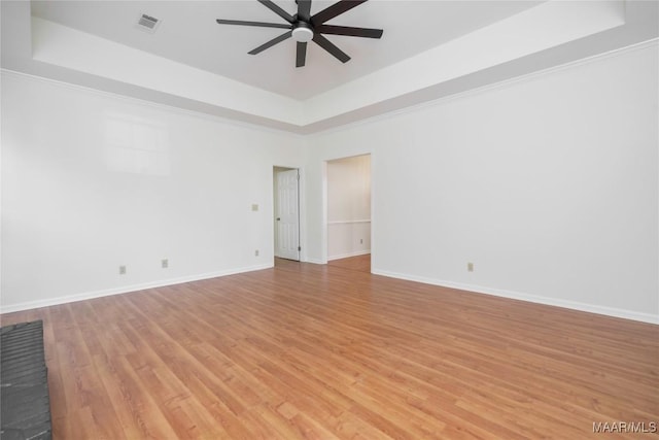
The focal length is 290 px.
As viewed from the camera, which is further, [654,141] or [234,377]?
[654,141]

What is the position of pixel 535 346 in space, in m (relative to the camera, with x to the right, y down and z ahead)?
(1.80, 1.10, 2.49)

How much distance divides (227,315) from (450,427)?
251 cm

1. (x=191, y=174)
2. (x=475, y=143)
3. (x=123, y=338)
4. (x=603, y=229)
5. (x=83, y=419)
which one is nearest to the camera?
(x=83, y=419)

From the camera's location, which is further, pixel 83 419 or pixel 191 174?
pixel 191 174

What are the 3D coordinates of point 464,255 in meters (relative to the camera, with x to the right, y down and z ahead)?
(2.02, 0.52, 4.26)

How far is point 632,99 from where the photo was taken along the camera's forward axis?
3043 millimetres

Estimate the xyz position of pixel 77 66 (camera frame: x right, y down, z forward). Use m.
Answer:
(-3.03, -1.84, 3.44)

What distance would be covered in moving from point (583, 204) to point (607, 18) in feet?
6.14

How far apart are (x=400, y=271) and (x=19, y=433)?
4622 millimetres

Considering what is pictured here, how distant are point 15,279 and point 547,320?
20.2 feet

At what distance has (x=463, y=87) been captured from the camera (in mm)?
3980

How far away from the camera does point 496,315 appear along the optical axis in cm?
321

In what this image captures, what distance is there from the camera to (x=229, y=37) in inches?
140

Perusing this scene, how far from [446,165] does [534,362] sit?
2954mm

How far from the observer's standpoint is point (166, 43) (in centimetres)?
369

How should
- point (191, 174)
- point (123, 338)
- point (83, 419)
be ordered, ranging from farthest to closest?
point (191, 174)
point (123, 338)
point (83, 419)

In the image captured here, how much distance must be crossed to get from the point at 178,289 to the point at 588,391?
4763mm

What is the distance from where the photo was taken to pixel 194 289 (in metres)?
4.41

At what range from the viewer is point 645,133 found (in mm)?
2986

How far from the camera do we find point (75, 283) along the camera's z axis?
152 inches

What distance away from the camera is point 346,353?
238cm

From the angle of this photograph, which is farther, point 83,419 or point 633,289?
point 633,289
